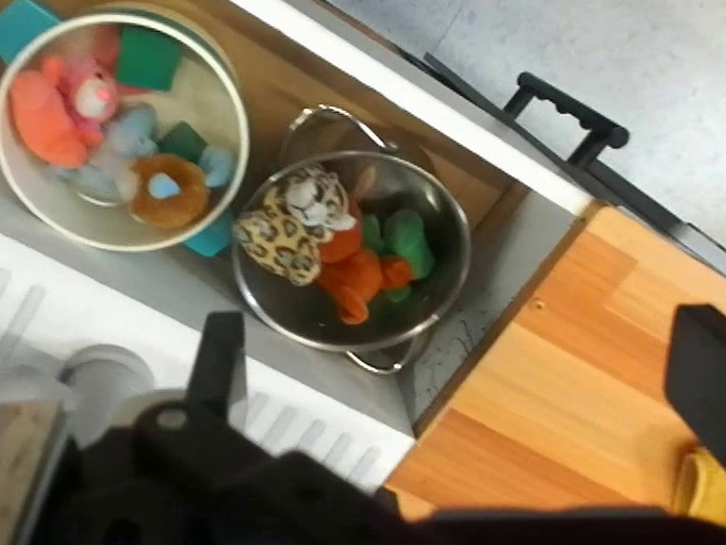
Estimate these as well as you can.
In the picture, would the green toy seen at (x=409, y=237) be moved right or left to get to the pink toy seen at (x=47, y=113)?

left

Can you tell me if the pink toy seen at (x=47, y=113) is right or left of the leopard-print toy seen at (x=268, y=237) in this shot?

left

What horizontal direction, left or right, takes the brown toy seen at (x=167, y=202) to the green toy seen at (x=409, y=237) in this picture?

right

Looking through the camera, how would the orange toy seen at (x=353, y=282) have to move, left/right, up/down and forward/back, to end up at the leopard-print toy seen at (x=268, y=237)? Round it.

left by 5 centimeters, up by 2 centimeters, back by 3 centimeters

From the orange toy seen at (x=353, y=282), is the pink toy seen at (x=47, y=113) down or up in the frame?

up

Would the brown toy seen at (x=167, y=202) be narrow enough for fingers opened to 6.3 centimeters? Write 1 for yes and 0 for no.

1

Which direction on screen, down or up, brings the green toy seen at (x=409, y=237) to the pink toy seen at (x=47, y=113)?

up

